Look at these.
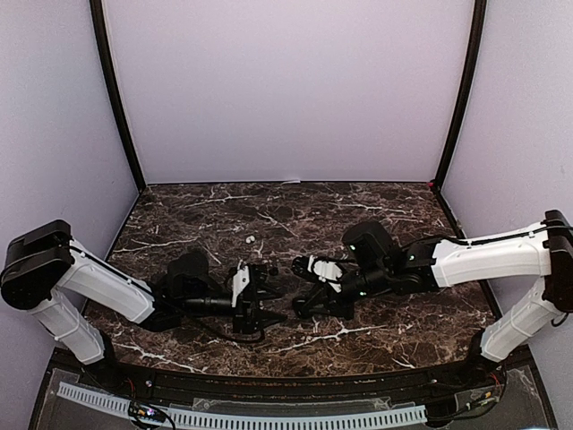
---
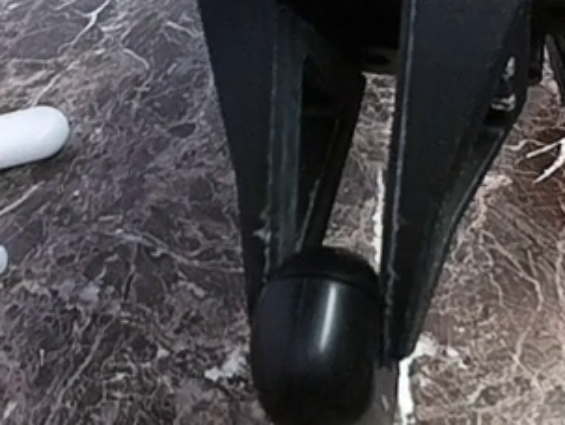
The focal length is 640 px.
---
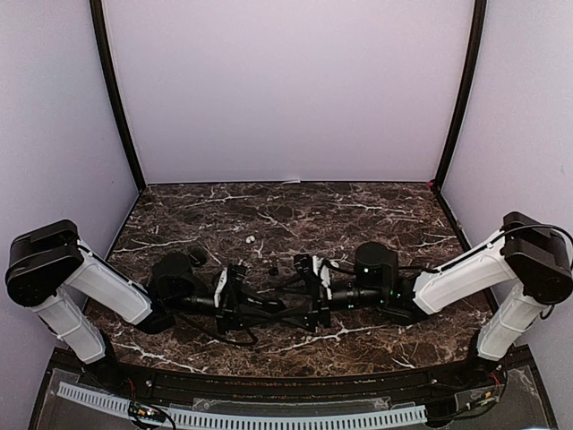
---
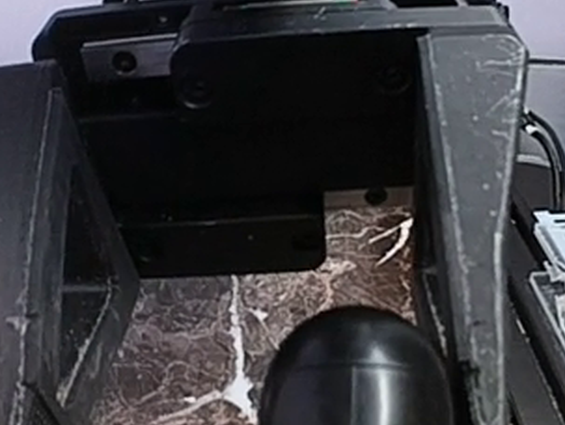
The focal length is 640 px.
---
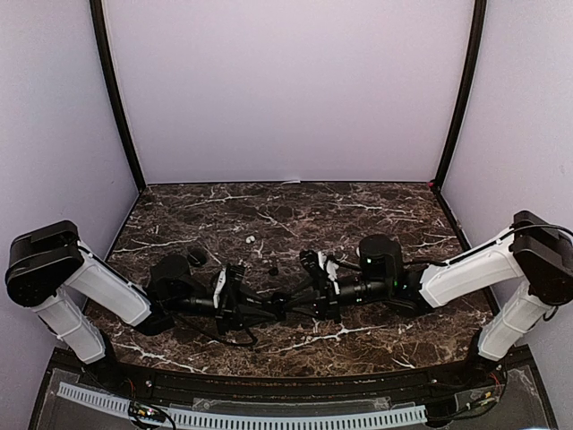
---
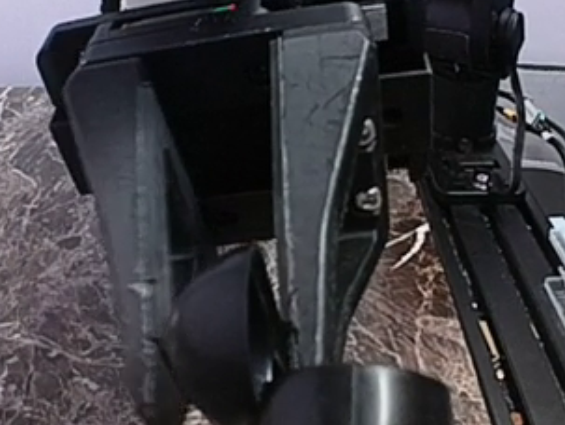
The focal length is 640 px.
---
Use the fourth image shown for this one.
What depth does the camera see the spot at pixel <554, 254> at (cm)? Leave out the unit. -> 38.4
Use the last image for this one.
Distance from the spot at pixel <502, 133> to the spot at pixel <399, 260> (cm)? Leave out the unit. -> 19.6
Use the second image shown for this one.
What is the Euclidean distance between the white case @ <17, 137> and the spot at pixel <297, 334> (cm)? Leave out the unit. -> 30.1
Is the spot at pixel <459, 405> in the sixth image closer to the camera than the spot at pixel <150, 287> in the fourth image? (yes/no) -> yes
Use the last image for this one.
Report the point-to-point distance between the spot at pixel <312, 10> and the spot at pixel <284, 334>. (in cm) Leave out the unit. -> 7.7
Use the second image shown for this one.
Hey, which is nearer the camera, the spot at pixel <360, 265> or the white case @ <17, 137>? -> spot at pixel <360, 265>
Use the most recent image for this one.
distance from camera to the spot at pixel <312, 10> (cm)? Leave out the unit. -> 14.3
